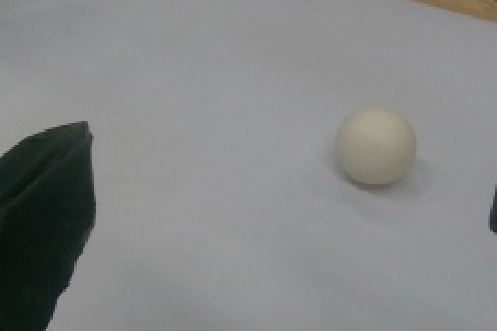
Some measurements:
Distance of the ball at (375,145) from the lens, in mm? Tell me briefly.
In this image, the depth of the ball at (375,145) is roughly 227 mm.
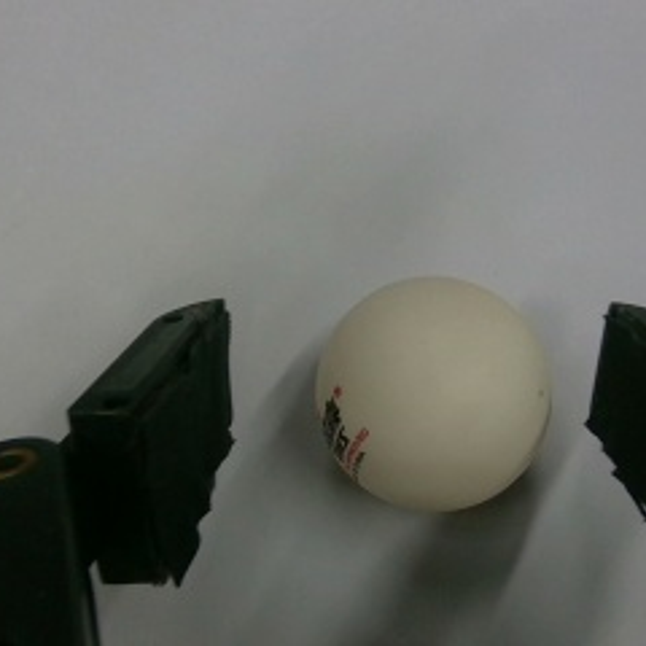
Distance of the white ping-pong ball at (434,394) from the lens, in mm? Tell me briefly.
In this image, the depth of the white ping-pong ball at (434,394) is roughly 86 mm.
